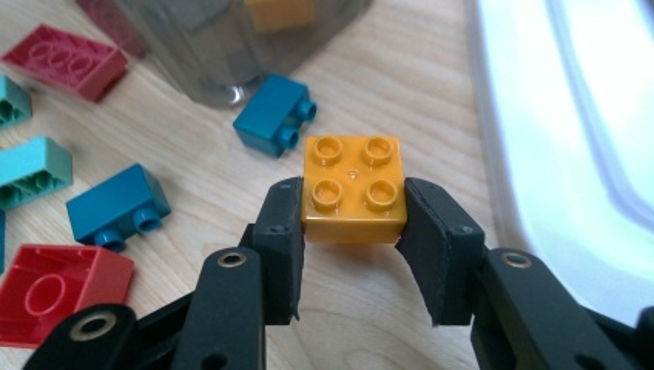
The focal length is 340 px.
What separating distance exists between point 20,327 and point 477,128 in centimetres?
18.2

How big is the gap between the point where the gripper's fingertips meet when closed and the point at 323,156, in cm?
2.5

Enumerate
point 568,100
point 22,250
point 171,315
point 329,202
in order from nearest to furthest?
point 171,315 → point 329,202 → point 22,250 → point 568,100

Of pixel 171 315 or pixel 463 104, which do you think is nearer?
pixel 171 315

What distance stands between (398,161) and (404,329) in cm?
5.6

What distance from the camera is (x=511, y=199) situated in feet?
0.38

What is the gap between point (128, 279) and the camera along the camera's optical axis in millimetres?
124

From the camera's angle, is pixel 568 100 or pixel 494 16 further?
pixel 494 16

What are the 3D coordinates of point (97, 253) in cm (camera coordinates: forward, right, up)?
(11.0, -7.5, -2.3)

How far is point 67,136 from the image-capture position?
6.62 inches

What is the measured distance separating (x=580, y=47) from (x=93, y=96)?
0.23m

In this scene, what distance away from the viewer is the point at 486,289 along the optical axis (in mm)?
66

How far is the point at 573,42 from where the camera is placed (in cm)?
14.8

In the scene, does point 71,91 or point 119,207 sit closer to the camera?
point 119,207

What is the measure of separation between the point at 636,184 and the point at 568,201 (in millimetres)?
24

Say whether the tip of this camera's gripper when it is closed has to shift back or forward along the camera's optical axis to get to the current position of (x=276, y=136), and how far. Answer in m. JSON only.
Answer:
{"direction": "forward", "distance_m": 0.025}

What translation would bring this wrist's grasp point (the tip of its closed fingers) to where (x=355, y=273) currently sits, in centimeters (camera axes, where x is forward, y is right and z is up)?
(0.8, 0.2, -2.5)

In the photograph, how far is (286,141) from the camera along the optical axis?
13.9 cm

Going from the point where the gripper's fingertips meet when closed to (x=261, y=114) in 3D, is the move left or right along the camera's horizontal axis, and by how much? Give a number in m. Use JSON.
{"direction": "left", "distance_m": 0.036}

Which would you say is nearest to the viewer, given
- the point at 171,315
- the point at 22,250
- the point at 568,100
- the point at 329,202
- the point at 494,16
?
the point at 171,315

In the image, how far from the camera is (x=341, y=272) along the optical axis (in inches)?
4.76

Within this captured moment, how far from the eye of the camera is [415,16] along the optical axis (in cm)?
18.0

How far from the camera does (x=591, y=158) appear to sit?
122mm

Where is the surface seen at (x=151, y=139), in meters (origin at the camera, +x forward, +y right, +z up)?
(0.160, -0.084, 0.022)

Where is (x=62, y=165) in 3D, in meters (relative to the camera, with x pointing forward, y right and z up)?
(0.152, -0.121, 0.009)

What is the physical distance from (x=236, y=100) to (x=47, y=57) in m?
0.12
